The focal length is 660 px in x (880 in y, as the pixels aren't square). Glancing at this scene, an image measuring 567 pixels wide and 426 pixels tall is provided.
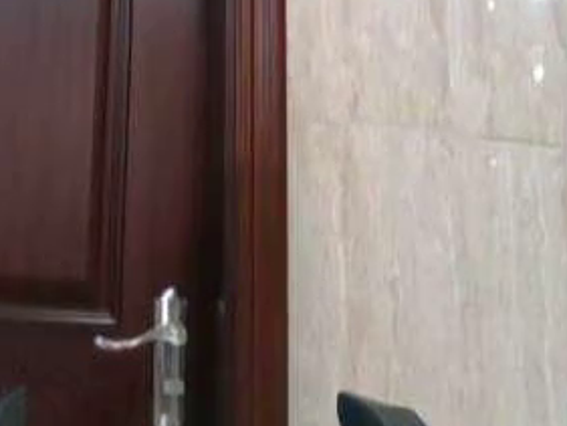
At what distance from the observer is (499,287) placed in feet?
2.96

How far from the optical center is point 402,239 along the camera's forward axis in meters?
0.87

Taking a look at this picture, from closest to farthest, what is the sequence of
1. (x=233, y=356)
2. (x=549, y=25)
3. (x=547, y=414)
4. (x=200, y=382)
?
(x=233, y=356), (x=200, y=382), (x=547, y=414), (x=549, y=25)

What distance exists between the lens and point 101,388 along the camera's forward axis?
2.616ft

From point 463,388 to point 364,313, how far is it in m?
0.14

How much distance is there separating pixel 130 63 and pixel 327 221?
1.007 ft

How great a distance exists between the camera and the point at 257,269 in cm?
78.2

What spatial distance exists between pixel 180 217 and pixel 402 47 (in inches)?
13.35

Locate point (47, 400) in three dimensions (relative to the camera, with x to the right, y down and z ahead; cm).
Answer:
(-28.7, 17.3, 77.1)

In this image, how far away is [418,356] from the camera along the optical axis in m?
0.85

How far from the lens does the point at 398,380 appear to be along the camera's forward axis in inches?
32.95

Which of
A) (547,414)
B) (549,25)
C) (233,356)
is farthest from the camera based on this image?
(549,25)

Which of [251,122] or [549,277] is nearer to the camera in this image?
[251,122]

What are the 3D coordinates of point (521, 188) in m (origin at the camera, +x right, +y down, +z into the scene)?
(0.303, -0.025, 0.939)

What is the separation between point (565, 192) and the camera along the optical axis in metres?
0.96

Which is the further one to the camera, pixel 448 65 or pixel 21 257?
pixel 448 65

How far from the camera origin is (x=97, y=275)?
0.82m

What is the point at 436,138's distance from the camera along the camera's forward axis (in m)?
0.91

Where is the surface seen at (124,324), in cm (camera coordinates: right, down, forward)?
(-20.2, 10.5, 81.8)

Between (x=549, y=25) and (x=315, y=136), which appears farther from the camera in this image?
(x=549, y=25)

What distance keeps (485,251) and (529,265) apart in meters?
0.06

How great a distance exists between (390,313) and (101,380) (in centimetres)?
36.0

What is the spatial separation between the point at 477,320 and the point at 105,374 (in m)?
0.47
